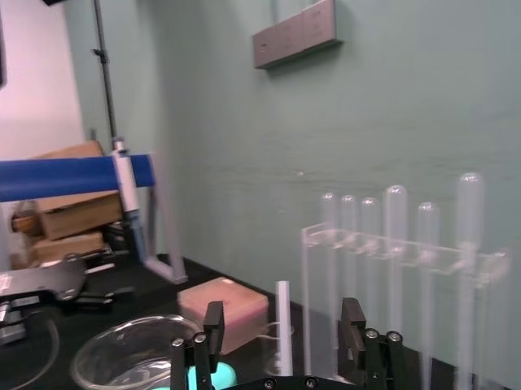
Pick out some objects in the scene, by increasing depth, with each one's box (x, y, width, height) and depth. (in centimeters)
1. clear test tube: [456, 173, 28, 217]; 20.6 cm
2. clear test tube: [417, 202, 23, 188]; 22.1 cm
3. clear test tube: [385, 185, 22, 147]; 23.4 cm
4. clear glass bowl: [71, 315, 129, 75]; 28.7 cm
5. clear test tube: [322, 193, 18, 185]; 29.4 cm
6. cardboard box: [178, 277, 91, 77]; 44.0 cm
7. blue roll: [0, 154, 155, 48]; 52.7 cm
8. clear test tube rack: [301, 174, 210, 216]; 62.2 cm
9. metal electrical switch box: [252, 0, 90, 69]; 70.5 cm
10. black tripod stand: [93, 0, 24, 141]; 100.8 cm
11. cardboard box: [30, 232, 75, 32]; 153.7 cm
12. cardboard box: [35, 141, 86, 99]; 165.2 cm

